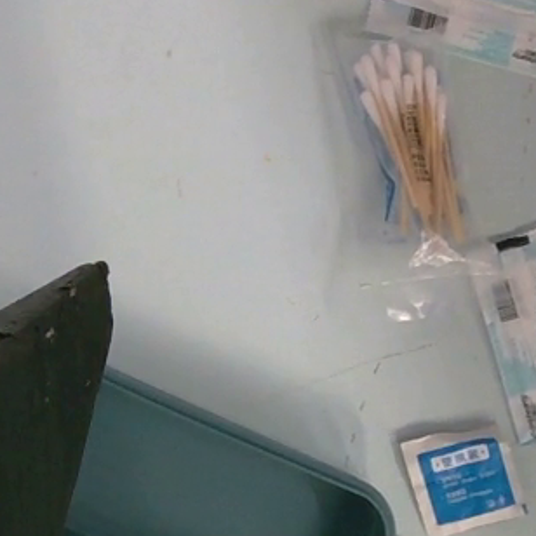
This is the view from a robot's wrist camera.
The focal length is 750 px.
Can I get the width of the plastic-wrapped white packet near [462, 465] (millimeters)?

~47 mm

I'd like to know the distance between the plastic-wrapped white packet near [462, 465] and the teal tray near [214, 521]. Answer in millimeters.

~118 mm

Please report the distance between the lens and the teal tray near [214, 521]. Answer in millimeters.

~343 mm

